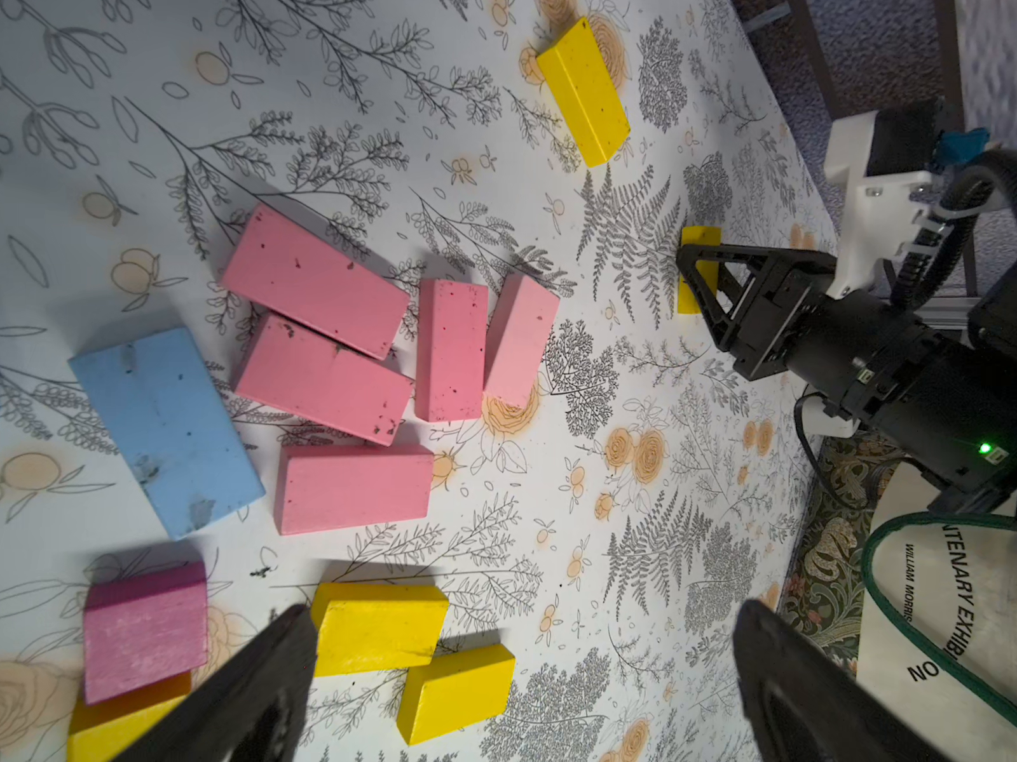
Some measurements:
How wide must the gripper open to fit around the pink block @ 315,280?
2.8 centimeters
